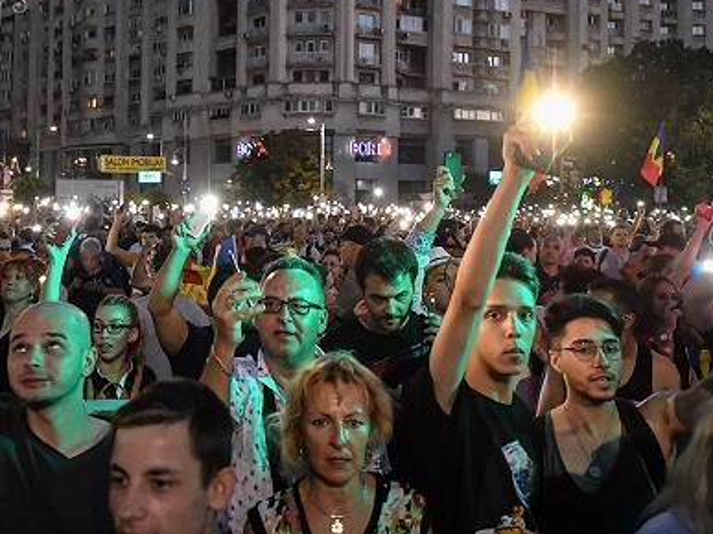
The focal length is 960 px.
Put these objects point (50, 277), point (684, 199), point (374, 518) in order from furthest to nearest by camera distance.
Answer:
point (684, 199) > point (50, 277) > point (374, 518)

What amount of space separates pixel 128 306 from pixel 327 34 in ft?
215

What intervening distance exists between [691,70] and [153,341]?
5097 cm

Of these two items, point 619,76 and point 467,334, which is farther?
point 619,76

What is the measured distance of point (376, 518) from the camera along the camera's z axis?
3.15 meters

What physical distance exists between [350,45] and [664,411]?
217ft

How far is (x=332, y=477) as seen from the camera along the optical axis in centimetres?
314

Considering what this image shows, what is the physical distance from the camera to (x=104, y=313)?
4.91 m

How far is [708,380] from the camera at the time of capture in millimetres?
3791

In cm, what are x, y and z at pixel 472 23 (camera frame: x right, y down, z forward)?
(876, -1855, 7351)

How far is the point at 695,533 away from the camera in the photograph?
2843 millimetres

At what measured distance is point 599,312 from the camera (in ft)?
12.7

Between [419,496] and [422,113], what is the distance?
70.4 m

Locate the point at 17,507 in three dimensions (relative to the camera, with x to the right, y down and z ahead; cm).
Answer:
(-112, 80, 309)

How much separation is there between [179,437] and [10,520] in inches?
40.0

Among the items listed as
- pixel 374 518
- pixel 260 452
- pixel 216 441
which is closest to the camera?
pixel 216 441

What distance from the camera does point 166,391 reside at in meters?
2.54

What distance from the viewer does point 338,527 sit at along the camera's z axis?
312 centimetres

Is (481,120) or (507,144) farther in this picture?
(481,120)

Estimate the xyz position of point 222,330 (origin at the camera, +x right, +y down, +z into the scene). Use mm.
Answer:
(-574, 272, 4065)

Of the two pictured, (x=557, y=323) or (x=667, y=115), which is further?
(x=667, y=115)

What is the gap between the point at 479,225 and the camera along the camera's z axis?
349 centimetres

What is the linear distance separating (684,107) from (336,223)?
3285cm
